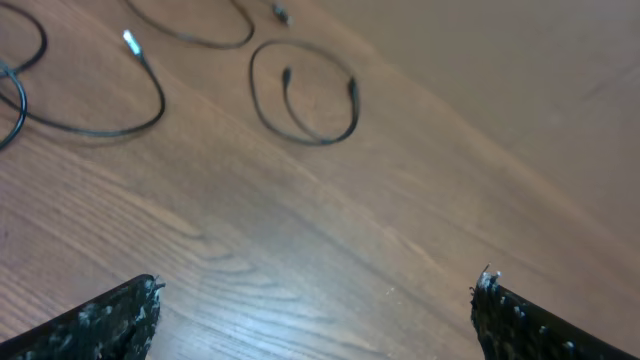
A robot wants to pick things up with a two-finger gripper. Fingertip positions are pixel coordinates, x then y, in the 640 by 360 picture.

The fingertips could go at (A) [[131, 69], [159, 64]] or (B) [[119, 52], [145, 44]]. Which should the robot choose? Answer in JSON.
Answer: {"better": "B", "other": "misses"}

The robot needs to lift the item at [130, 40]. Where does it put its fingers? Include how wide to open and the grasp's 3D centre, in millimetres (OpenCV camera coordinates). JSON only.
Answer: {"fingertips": [[121, 50], [145, 45]], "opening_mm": 33, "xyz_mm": [-254, -180, 437]}

